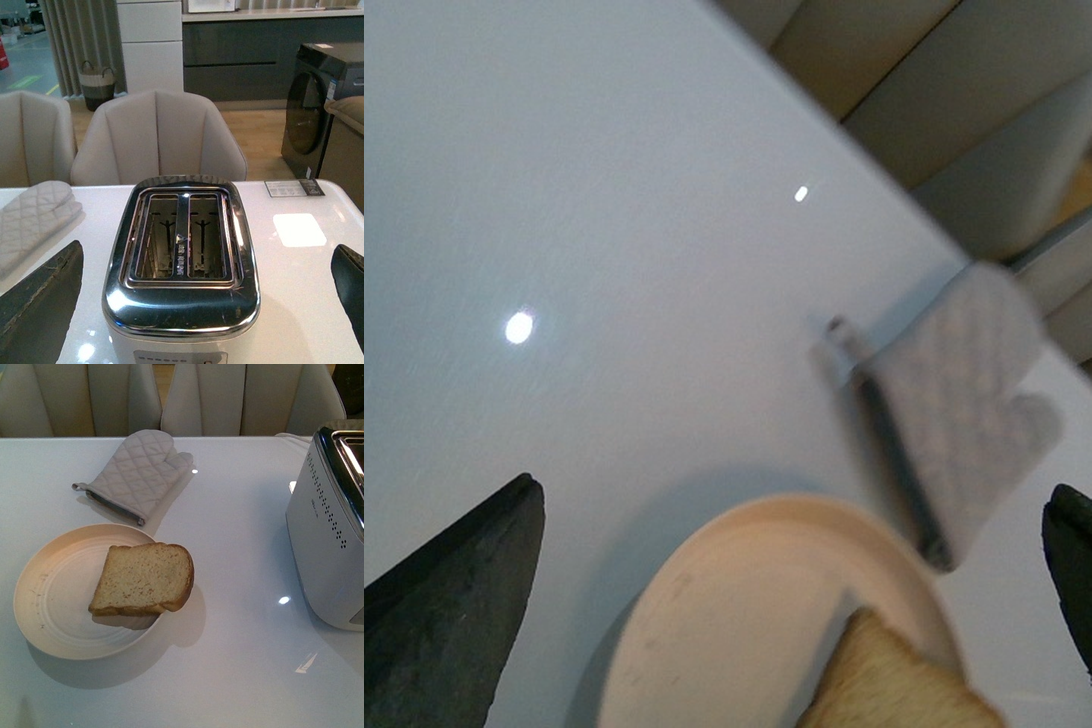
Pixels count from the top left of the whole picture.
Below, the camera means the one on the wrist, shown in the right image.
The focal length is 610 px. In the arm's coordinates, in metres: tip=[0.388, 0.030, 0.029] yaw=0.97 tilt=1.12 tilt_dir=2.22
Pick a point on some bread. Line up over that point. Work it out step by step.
Bread: at (894, 683)
Where the gripper would land: (483, 617)
Error right in the image ≈ 0.205 m
Error up in the image ≈ -0.021 m
Image right, in the arm's axes = (cos(yaw), sin(yaw)) = (cos(0.97), sin(0.97)) = (0.565, 0.825)
Image up, in the arm's axes = (-sin(yaw), cos(yaw)) = (-0.825, 0.565)
Move = error right * image right + error up * image up = 0.205 * (0.565, 0.825) + (-0.021) * (-0.825, 0.565) = (0.133, 0.157) m
Target = tip + move = (0.388, 0.030) + (0.133, 0.157) = (0.521, 0.187) m
Length of the move = sqrt(0.133^2 + 0.157^2) = 0.206 m
Lined up before moving (within 0.02 m)? 0.206 >= 0.02, so no
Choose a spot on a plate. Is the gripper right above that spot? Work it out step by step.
Plate: at (736, 606)
Where the gripper would land: (483, 617)
Error right in the image ≈ 0.120 m
Error up in the image ≈ 0.013 m
Image right, in the arm's axes = (cos(yaw), sin(yaw)) = (cos(0.97), sin(0.97)) = (0.565, 0.825)
Image up, in the arm's axes = (-sin(yaw), cos(yaw)) = (-0.825, 0.565)
Move = error right * image right + error up * image up = 0.120 * (0.565, 0.825) + 0.013 * (-0.825, 0.565) = (0.057, 0.106) m
Target = tip + move = (0.388, 0.030) + (0.057, 0.106) = (0.445, 0.136) m
Length of the move = sqrt(0.057^2 + 0.106^2) = 0.120 m
Lined up (within 0.02 m)? 0.120 >= 0.02, so no
